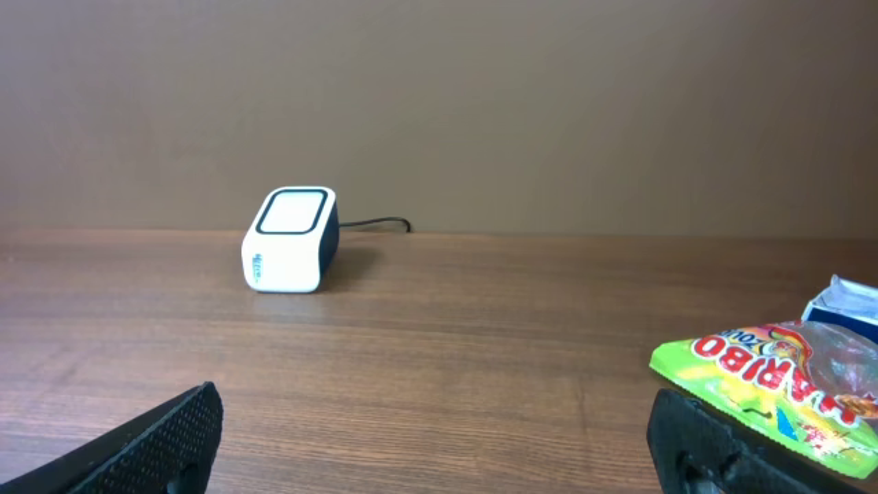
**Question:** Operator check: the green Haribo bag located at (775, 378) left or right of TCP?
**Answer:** Right.

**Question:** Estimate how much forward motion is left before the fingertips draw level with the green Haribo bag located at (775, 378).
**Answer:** 16.8 centimetres.

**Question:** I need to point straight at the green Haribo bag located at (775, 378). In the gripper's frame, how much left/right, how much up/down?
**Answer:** 23.4 centimetres right and 13.8 centimetres down.

